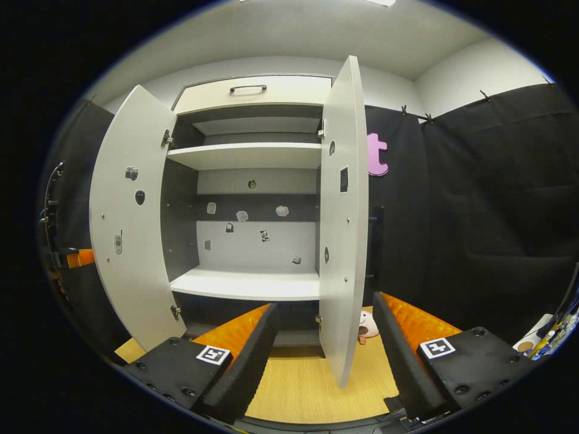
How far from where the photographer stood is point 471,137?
1.969 feet

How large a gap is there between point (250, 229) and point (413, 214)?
0.853 m

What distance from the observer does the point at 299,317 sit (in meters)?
0.680

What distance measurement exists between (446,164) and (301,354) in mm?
1313

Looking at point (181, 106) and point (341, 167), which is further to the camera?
point (181, 106)

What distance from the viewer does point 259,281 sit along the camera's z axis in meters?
0.602

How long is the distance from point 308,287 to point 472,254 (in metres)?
0.888

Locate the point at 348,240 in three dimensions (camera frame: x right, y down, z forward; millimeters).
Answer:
(83, 38, 264)

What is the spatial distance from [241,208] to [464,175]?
3.737ft

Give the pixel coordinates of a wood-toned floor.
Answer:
(309,392)

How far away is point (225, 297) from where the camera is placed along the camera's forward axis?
0.490 m

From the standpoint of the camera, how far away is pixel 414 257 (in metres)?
0.910

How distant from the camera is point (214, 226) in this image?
2.408 ft

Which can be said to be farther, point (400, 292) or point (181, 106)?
point (400, 292)

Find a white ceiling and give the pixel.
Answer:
[297, 30]

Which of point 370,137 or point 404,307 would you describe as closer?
point 404,307

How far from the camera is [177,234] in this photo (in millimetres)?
586

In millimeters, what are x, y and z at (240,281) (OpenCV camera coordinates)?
(-170, 240, 596)

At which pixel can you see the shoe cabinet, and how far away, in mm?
(248,283), 584 mm

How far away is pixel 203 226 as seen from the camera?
0.730m
